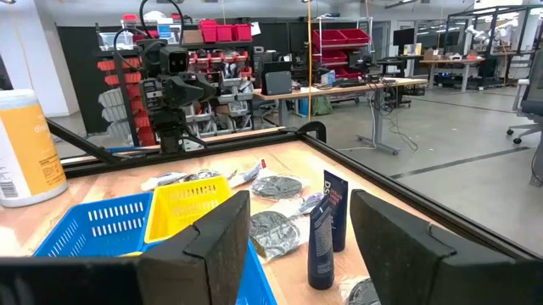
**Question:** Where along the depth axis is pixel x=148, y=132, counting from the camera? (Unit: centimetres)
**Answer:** 254.8 centimetres or so.

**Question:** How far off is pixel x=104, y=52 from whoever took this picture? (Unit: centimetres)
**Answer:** Looks like 244.3 centimetres.

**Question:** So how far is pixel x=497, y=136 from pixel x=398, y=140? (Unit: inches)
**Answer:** It's about 45.2 inches.

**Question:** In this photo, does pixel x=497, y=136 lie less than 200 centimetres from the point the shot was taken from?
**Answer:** nope

